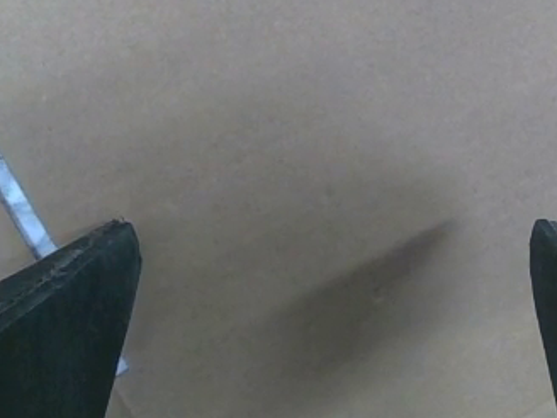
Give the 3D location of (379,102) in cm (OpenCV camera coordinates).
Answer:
(2.3, -2.4, 16.0)

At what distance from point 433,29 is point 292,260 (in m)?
0.060

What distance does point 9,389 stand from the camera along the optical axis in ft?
0.332

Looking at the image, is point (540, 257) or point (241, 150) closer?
point (540, 257)

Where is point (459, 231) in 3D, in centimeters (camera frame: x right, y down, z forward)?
(4.3, 0.5, 17.0)

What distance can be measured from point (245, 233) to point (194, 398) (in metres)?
0.039

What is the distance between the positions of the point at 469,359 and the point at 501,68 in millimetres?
70

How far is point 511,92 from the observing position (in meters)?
0.164

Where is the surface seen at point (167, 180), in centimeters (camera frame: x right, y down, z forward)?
(-2.3, -0.6, 15.8)

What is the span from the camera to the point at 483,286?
6.84 inches

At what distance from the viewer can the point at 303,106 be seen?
0.158 meters

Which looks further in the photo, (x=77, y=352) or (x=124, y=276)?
(x=124, y=276)

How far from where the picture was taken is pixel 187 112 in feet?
0.509

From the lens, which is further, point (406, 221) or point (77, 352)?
point (406, 221)

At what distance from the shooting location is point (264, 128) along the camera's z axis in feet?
0.518

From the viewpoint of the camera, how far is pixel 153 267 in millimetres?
162

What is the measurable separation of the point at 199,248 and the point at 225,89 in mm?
35

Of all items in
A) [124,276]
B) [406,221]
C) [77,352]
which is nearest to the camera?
[77,352]

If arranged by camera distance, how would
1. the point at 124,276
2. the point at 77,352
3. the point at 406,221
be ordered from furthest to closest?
1. the point at 406,221
2. the point at 124,276
3. the point at 77,352

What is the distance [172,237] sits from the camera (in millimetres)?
161

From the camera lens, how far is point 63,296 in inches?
4.63

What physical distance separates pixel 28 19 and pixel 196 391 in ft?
0.282
